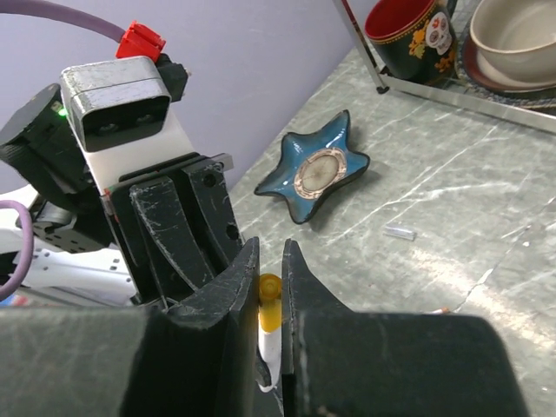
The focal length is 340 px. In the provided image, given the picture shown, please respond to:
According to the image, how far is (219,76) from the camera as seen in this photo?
667 mm

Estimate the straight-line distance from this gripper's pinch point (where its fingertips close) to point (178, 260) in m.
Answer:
0.061

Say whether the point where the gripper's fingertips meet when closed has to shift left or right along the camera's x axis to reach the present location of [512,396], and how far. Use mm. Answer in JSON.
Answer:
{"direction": "right", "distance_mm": 26}

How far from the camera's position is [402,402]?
29 millimetres

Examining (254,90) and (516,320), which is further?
(254,90)

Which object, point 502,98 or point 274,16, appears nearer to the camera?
point 502,98

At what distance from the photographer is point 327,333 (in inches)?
1.30

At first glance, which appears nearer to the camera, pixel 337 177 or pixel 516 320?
pixel 516 320

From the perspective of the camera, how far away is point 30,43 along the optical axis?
20.33 inches

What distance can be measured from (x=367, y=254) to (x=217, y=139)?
0.414 m

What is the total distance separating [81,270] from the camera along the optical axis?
0.437 m

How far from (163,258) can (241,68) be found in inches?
22.55

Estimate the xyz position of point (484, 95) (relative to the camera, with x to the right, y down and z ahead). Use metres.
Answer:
(0.254, -0.141, 0.431)

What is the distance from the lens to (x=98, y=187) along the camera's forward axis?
0.183 meters

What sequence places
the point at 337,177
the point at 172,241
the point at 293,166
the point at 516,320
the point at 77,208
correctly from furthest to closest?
the point at 293,166
the point at 337,177
the point at 516,320
the point at 77,208
the point at 172,241

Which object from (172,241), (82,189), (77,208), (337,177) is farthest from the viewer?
(337,177)

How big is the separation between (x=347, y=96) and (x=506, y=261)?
1.411 feet

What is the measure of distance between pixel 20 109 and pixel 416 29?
44.8 centimetres

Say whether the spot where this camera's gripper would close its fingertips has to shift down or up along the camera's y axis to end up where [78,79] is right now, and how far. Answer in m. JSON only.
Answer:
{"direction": "up", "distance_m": 0.073}

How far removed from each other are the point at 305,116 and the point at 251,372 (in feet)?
2.245

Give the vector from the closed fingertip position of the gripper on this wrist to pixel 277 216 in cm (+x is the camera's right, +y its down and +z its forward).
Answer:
(-0.7, -0.1, 46.2)

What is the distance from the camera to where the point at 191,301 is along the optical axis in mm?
83

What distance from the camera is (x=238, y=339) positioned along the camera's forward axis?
0.058 m

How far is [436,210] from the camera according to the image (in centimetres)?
43.4

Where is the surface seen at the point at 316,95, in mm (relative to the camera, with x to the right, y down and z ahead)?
(69, -239, 735)

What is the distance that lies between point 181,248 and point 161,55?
0.335 feet

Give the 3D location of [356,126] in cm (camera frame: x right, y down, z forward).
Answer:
(12.8, -14.3, 60.7)
